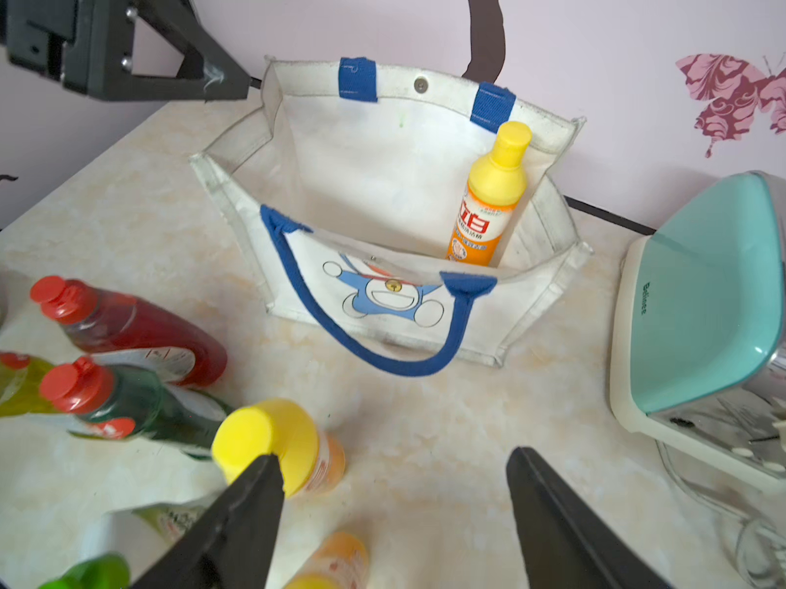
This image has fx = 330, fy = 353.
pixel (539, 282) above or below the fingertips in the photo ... above
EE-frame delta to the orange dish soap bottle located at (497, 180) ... 8.9 centimeters right, 3.3 centimeters up, 24.1 centimeters forward
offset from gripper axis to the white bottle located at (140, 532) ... 16.9 centimeters left, 14.7 centimeters down
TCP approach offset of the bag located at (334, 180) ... 37.8 centimeters
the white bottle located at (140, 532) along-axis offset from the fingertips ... 6.2 centimeters
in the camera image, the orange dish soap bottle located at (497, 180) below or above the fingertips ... above
